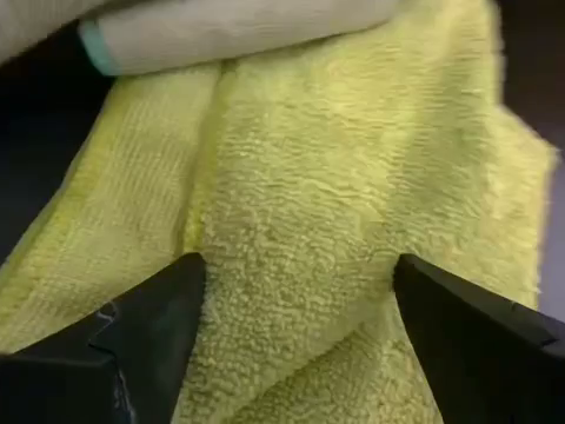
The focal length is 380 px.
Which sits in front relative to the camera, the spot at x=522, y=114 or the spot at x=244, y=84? Looks like the spot at x=244, y=84.
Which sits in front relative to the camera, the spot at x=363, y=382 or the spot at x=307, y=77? Looks like the spot at x=363, y=382.
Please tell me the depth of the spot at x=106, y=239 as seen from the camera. Maybe 107 mm.
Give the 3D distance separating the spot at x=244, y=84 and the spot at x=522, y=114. It's about 113 mm.
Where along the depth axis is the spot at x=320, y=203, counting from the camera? The spot at x=320, y=203 sits about 117 mm away.
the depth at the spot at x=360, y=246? Close to 117 mm.
